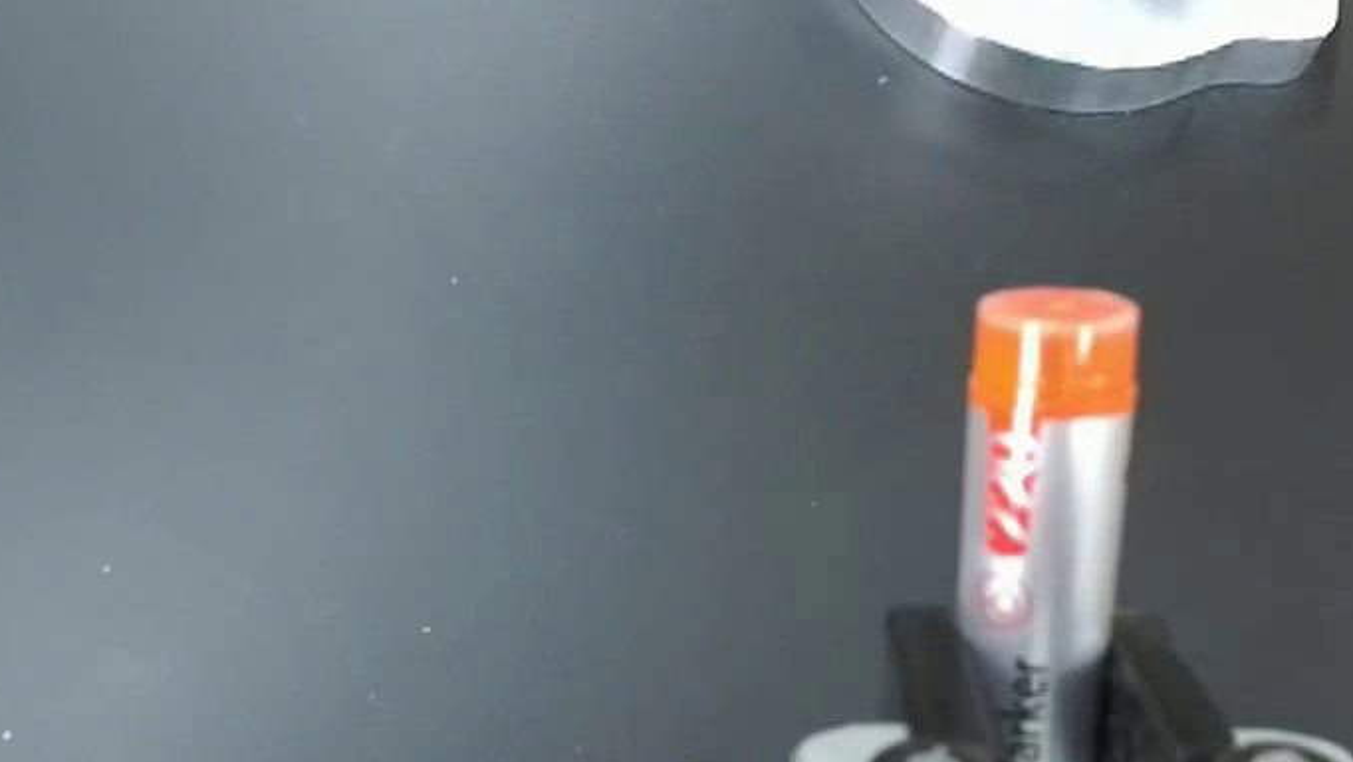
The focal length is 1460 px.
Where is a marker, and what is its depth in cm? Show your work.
Position in the image: (1046, 508)
Edge pixels: (957, 585), (1115, 599)
Size in pixels = √((1115 − 957)² + (599 − 585)²) = 159 px
Physical size ≈ 1.7 cm
Distance from the camera = focal length × physical size ÷ size in pixels = 1460 × 1.7 ÷ 159 = 15.6 cm
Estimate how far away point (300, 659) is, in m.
0.320
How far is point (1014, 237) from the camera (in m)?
0.415
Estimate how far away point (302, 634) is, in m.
0.322
